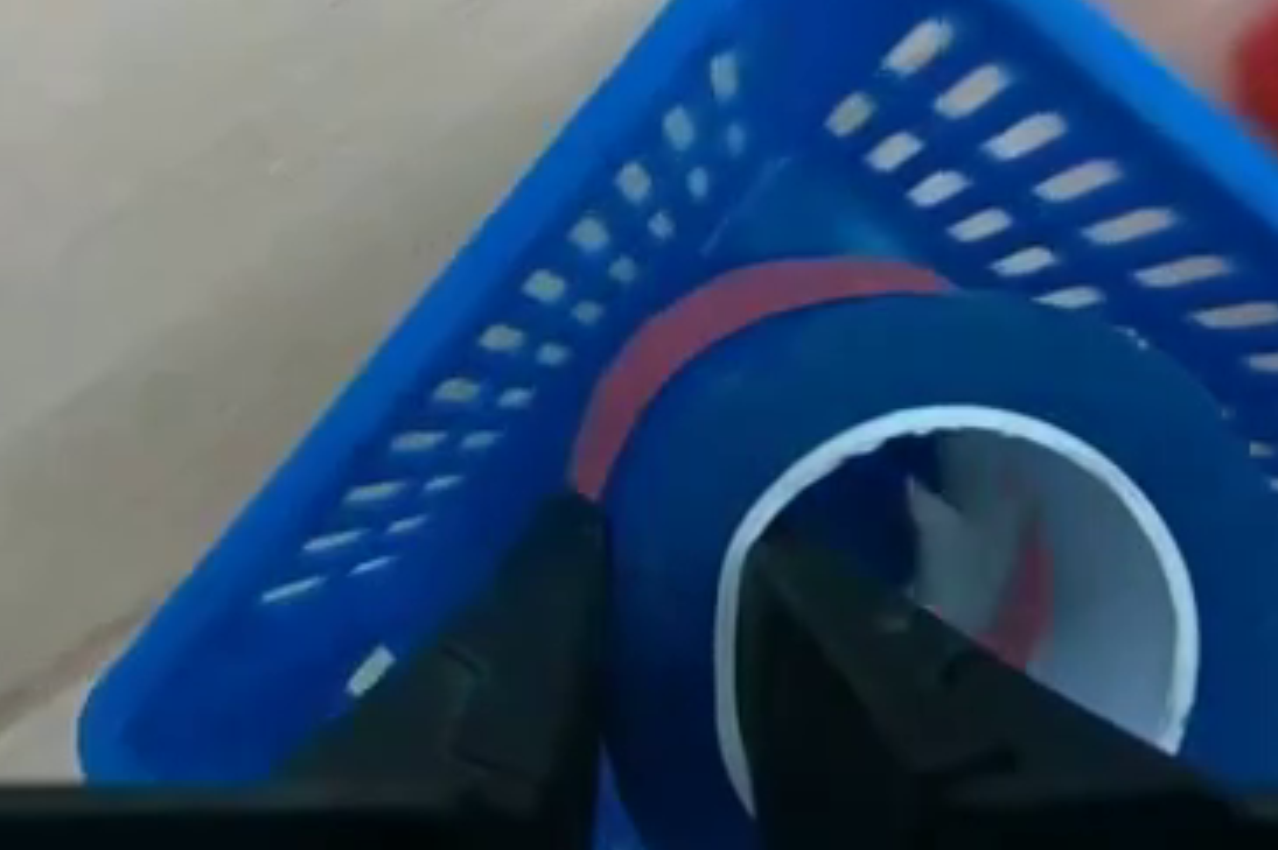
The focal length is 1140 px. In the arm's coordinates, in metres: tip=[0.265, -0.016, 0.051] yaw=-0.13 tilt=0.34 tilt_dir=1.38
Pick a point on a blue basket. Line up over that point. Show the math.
Blue basket: pixel (477, 466)
Going straight down, the gripper lands at: (664, 547)
Error right in the picture ≈ -0.020 m
Error up in the picture ≈ 0.002 m
Picture right, in the arm's axes = (cos(yaw), sin(yaw)) = (cos(-0.13), sin(-0.13)) = (0.992, -0.130)
Picture up, in the arm's axes = (-sin(yaw), cos(yaw)) = (0.130, 0.992)
Move = error right × picture right + error up × picture up = -0.020 × (0.992, -0.130) + 0.002 × (0.130, 0.992) = (-0.020, 0.005) m
Goal = tip + move = (0.265, -0.016) + (-0.020, 0.005) = (0.245, -0.011) m
Length of the move = √((-0.020)² + 0.005²) = 0.021 m
Lined up to begin with (within 0.02 m)? 0.021 ≥ 0.02, so no
